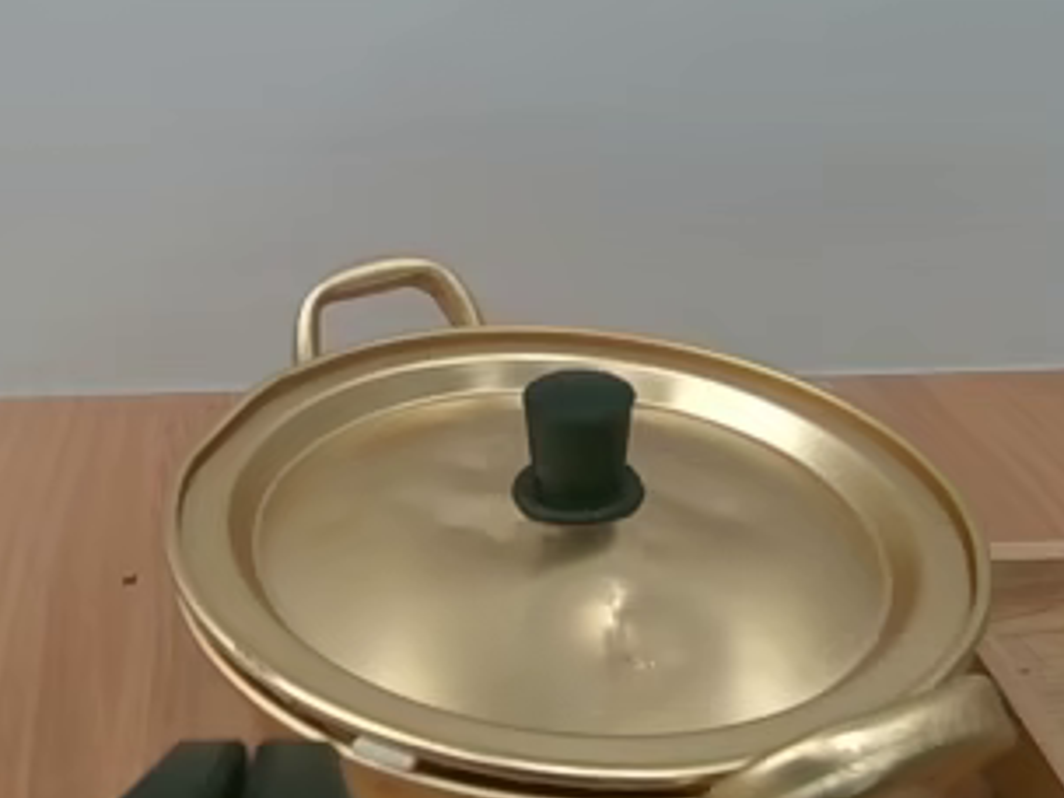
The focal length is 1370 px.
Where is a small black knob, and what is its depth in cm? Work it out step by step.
Pixel: (572, 442)
Edge pixels: (577, 369), (577, 526)
Apparent span = 526 - 369 = 157 px
True span ~ 3.2 cm
Distance = focal length * true span / apparent span = 1370 * 3.2 / 157 = 27.9 cm
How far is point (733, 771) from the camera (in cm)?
21.2
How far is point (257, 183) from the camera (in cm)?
45.5
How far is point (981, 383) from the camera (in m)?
0.501
